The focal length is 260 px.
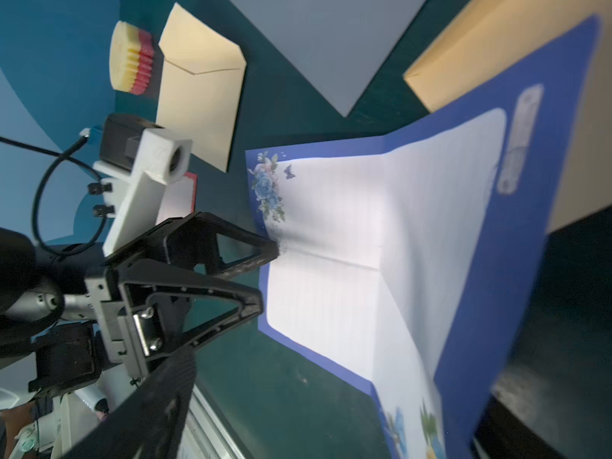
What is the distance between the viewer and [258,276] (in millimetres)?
264

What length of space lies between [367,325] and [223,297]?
0.102m

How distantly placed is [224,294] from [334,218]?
0.095 meters

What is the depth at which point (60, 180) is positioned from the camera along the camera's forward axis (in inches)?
21.19

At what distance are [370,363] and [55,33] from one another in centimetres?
73.9

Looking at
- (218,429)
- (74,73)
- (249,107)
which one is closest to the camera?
(249,107)

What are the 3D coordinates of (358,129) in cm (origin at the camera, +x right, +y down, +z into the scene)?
(3.7, -6.8, 18.4)

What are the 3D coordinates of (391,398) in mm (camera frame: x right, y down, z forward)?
(51, 94, 162)

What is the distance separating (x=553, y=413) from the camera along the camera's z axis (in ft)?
0.431

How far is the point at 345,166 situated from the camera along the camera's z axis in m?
0.192

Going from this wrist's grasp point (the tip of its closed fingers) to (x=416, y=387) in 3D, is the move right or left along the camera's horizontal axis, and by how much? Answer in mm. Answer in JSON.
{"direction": "right", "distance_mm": 40}

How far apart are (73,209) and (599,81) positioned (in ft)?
2.634

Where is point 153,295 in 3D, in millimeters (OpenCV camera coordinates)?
(-89, 35, 149)

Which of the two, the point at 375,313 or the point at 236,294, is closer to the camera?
the point at 236,294

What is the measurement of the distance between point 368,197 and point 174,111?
329 mm

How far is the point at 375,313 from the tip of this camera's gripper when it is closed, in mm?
101

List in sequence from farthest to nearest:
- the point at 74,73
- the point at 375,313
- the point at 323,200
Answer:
the point at 74,73
the point at 323,200
the point at 375,313

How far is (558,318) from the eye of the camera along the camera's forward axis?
0.127 meters

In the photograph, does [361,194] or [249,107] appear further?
[249,107]

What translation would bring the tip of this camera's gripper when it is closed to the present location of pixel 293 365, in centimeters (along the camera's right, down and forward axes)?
(-1.0, 6.9, 14.2)

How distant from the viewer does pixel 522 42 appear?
125mm

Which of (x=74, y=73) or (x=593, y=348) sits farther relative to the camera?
(x=74, y=73)

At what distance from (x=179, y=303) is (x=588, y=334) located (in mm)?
215

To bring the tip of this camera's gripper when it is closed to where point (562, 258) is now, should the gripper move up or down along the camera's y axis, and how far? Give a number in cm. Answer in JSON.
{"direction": "up", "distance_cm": 3.3}

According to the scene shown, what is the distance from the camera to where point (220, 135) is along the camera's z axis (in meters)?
0.292

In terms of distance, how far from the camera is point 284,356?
9.68 inches

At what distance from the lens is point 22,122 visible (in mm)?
470
